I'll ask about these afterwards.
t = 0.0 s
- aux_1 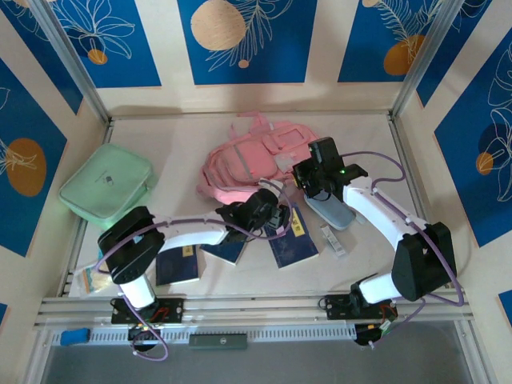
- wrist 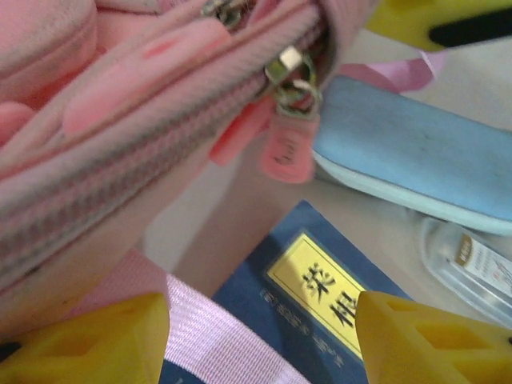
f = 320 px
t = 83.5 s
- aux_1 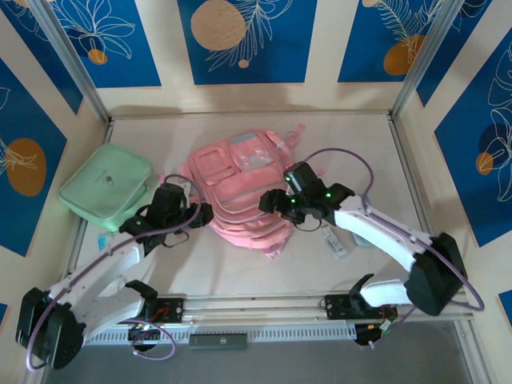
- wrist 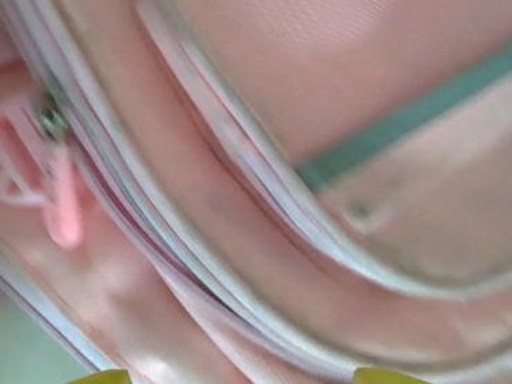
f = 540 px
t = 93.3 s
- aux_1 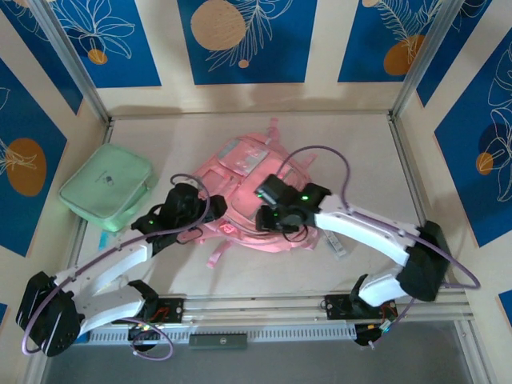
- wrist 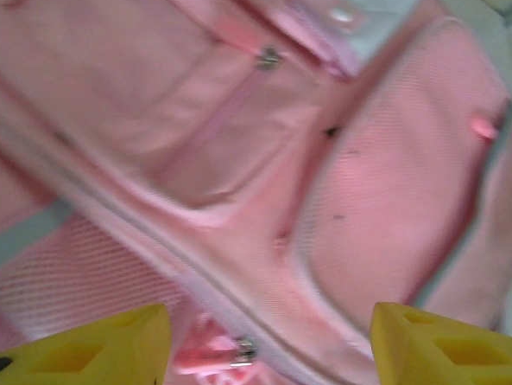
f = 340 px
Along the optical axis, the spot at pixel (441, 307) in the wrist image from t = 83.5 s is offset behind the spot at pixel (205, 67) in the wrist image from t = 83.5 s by 2.3 cm.
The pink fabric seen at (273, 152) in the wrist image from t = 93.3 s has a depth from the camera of 17.2 cm.
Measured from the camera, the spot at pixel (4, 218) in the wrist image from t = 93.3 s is 14.2 cm away.
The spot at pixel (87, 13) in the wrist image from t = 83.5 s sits 15.1 cm from the camera.
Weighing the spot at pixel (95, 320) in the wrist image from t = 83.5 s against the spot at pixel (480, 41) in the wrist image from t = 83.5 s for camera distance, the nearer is the spot at pixel (95, 320) in the wrist image from t = 83.5 s.
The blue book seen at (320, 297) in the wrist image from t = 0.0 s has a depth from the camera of 17.3 cm.
